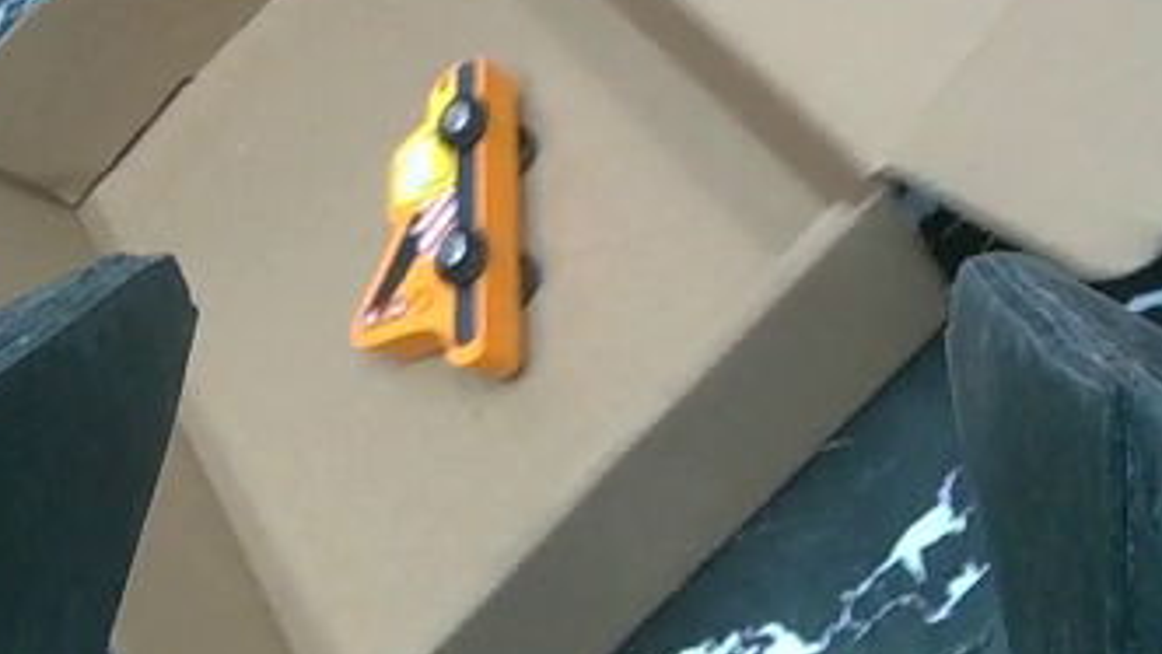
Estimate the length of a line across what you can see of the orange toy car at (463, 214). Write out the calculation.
Physical span ≈ 8.2 cm
Edge pixels: (436, 352), (494, 64)
Apparent span = √((494 − 436)² + (352 − 64)²) = 294 px
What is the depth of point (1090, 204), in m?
0.235
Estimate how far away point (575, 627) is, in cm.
29.2
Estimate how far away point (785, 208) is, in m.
0.336
